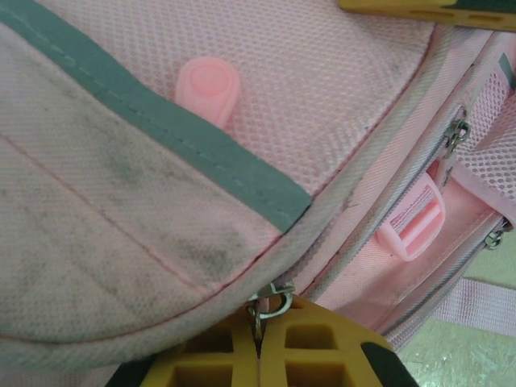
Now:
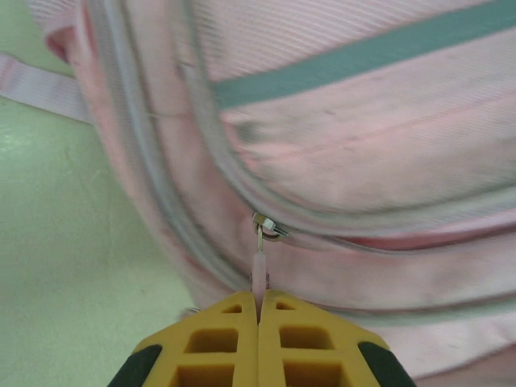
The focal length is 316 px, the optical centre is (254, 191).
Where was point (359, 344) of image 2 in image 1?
on the gripper
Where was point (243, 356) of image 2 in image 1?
on the gripper
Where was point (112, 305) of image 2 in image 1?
out of view
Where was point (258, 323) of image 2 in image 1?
on the gripper
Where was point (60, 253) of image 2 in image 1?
out of view
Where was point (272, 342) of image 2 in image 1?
on the gripper
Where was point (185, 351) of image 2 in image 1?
on the gripper
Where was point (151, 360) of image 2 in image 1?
on the gripper
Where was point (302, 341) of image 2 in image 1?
on the gripper
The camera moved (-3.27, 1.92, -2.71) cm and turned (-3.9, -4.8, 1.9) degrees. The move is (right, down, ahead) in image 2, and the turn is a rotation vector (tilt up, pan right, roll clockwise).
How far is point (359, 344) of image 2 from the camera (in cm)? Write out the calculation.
Same point in image 1: it moves with the camera, so can't triangulate
Depth by eye ~ 6.3 cm
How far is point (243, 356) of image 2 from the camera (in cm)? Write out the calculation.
Same point in image 1: it moves with the camera, so can't triangulate
Depth by eye ~ 6.0 cm
